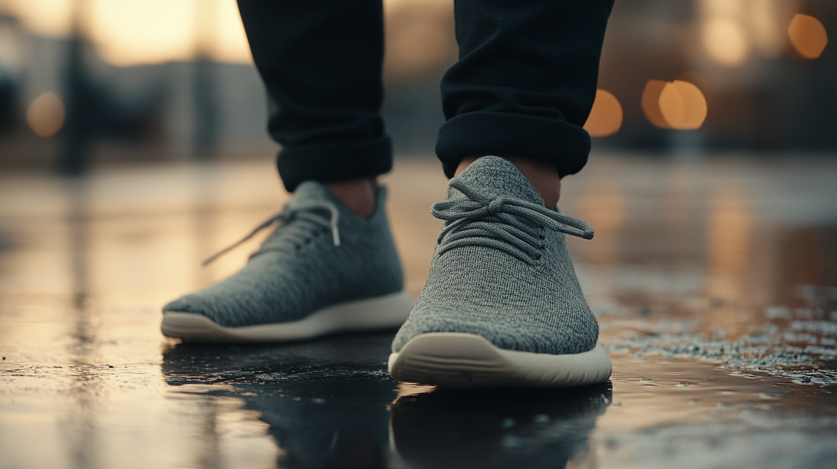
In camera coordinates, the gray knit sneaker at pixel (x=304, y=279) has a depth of 113.7 centimeters.
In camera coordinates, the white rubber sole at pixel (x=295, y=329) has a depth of 111.1 centimeters.
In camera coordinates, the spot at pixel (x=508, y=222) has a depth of 95.4 centimeters.
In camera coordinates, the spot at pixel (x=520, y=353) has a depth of 86.3 centimeters.
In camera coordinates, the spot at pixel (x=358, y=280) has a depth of 118.1 centimeters.
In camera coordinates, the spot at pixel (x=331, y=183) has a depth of 119.9 centimeters.
